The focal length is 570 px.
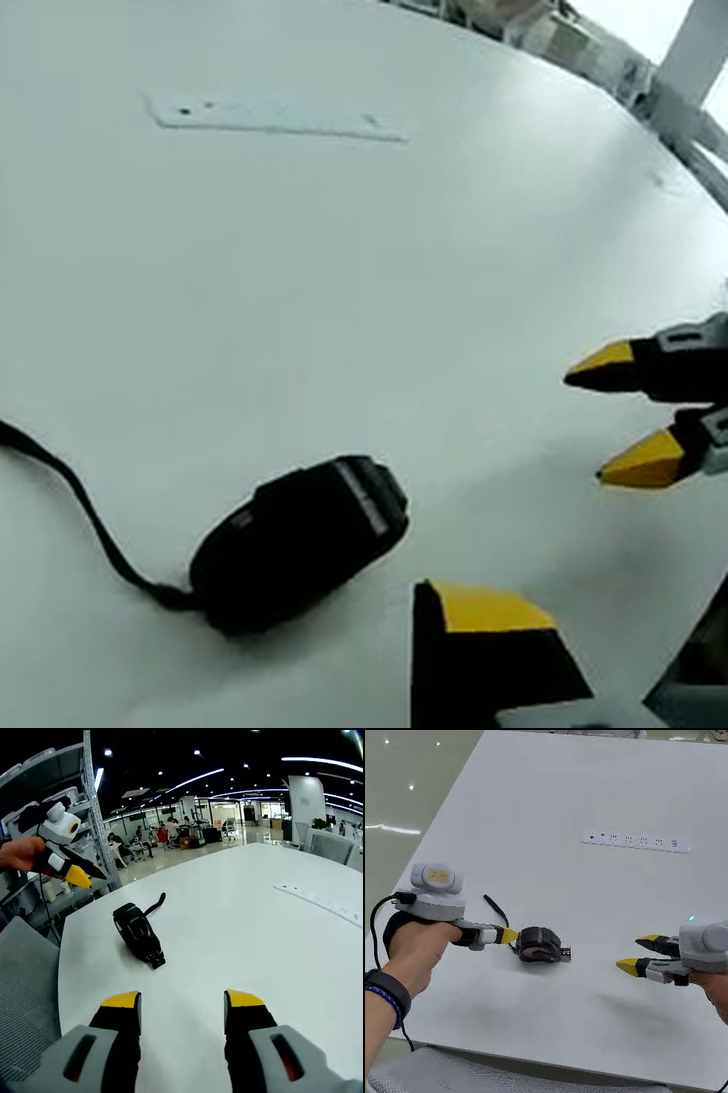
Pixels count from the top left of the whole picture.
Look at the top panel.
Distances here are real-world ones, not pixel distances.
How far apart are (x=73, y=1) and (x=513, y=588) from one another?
778 mm

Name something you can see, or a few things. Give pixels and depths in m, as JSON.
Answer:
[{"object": "desk", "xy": [35, 254], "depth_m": 0.297}]

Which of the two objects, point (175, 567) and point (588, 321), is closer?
point (175, 567)

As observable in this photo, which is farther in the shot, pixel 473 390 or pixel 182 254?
pixel 473 390

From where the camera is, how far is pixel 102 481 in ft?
0.800

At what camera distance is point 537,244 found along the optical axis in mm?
600

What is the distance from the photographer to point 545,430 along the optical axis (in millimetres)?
417

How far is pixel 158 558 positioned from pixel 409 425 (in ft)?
0.578

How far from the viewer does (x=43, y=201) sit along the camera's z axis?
32.5cm

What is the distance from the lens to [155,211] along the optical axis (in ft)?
1.199

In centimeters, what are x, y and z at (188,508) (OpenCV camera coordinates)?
(-8.2, 7.1, 25.8)

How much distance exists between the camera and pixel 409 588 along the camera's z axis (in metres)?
0.290

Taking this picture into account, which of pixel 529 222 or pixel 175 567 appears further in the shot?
pixel 529 222

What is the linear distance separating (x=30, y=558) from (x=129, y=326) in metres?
0.147

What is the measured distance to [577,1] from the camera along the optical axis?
468.8 centimetres

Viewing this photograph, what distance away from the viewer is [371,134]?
0.582 metres

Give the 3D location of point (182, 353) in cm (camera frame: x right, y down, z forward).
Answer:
(-10.3, -0.6, 30.9)

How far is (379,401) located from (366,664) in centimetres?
16.1
